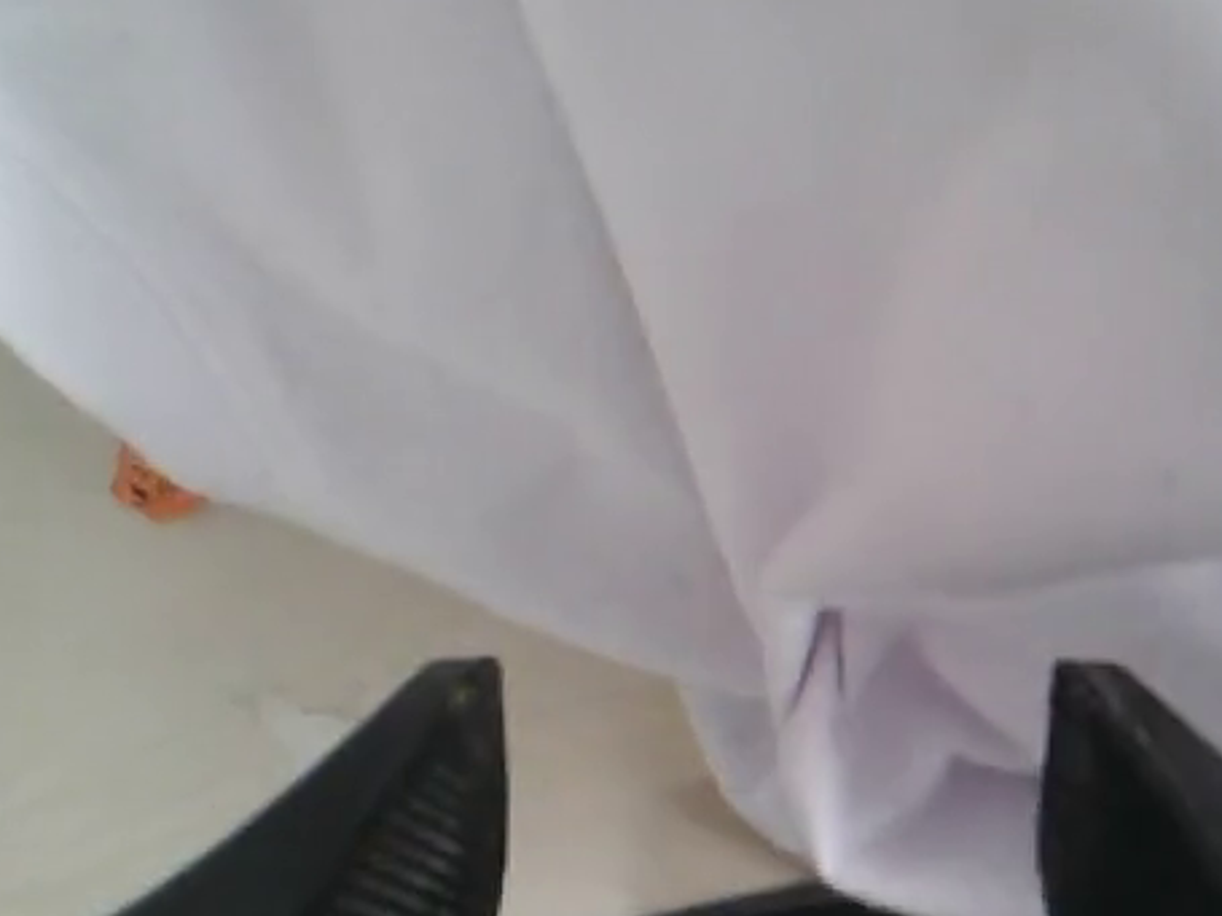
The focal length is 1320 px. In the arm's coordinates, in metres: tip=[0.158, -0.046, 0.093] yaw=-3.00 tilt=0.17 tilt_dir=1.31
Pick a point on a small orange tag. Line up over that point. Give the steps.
Small orange tag: pixel (154, 487)
Spot straight below the gripper: (822, 278)
Offset right in the image ≈ -0.123 m
Offset up in the image ≈ -0.047 m
Image right, in the arm's axes = (cos(yaw), sin(yaw)) = (cos(-3.00), sin(-3.00)) = (-0.990, -0.141)
Image up, in the arm's axes = (-sin(yaw), cos(yaw)) = (0.141, -0.990)
Move = offset right · image right + offset up · image up = -0.123 · (-0.990, -0.141) + (-0.047) · (0.141, -0.990) = (0.115, 0.064) m
New position = tip + move = (0.158, -0.046) + (0.115, 0.064) = (0.273, 0.018) m
Distance to move = √(0.115² + 0.064²) = 0.132 m
Lined up already (within 0.02 m)? 0.132 ≥ 0.02, so no
